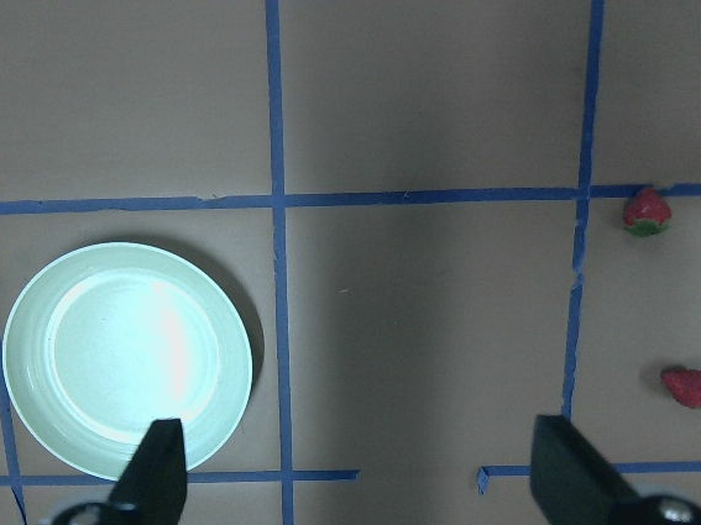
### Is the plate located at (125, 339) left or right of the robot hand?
Left.

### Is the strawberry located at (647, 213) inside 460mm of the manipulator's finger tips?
Yes.

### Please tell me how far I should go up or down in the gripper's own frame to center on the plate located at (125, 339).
6.2cm down.

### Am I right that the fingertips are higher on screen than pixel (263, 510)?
Yes.

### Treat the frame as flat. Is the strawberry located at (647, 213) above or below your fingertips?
Above.

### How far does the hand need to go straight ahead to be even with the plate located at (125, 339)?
Around 30.2cm.

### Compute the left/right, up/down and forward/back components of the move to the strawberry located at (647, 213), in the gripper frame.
22.7cm to the right, 4.2cm up and 28.7cm forward.

